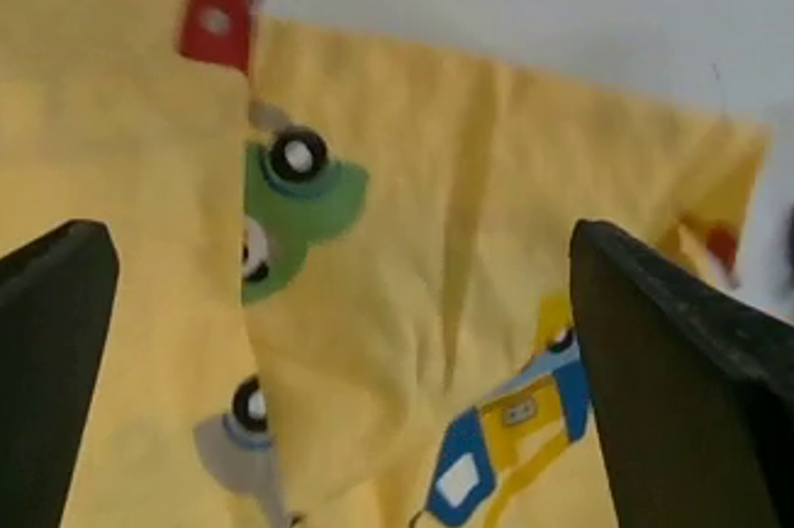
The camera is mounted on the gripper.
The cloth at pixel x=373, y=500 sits 226 mm from the gripper's fingertips.
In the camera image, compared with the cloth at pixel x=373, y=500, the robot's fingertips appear higher.
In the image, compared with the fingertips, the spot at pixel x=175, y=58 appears higher.
